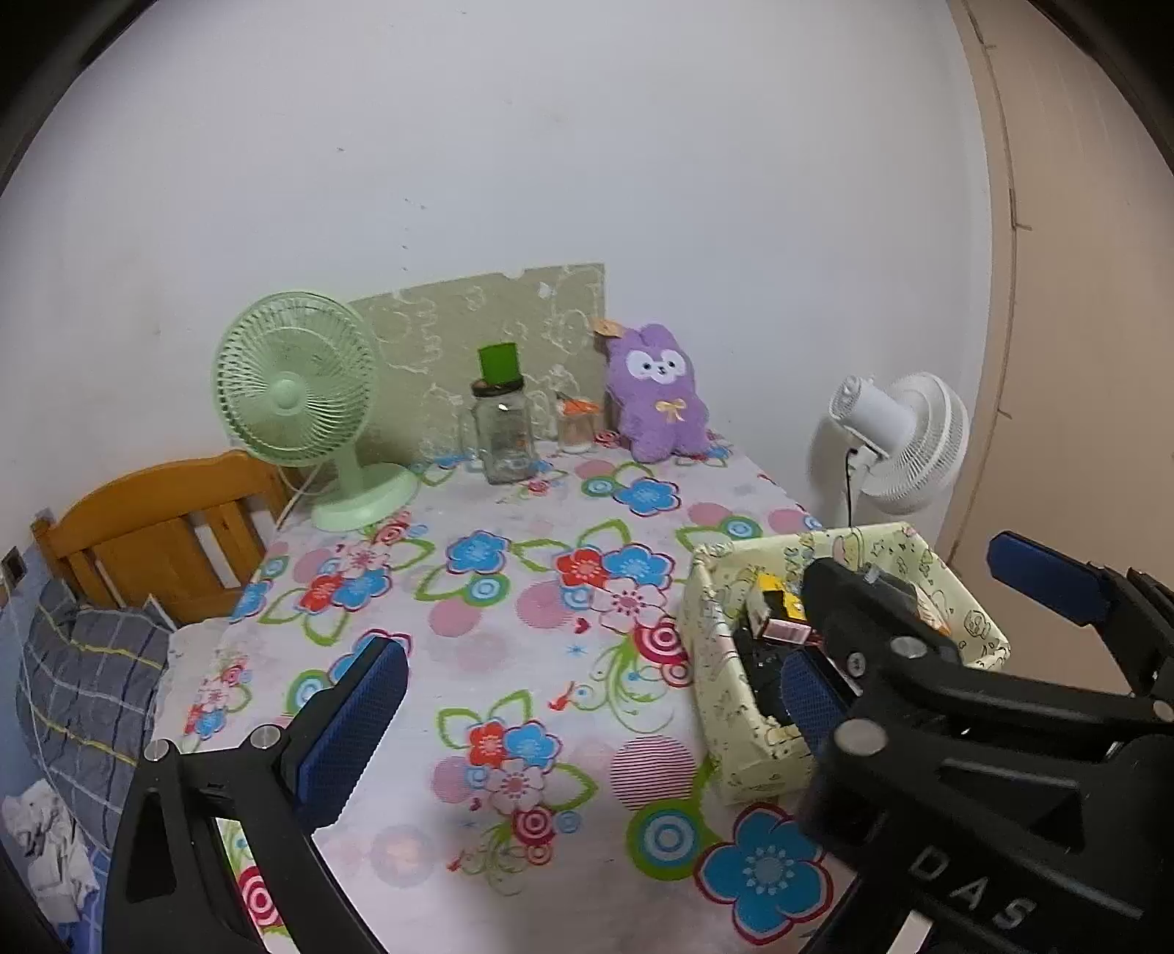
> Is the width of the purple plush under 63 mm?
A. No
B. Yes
A.
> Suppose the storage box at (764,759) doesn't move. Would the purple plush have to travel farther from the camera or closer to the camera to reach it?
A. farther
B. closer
B.
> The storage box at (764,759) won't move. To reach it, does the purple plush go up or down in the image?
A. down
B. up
A.
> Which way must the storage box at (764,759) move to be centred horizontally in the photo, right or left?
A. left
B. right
A.
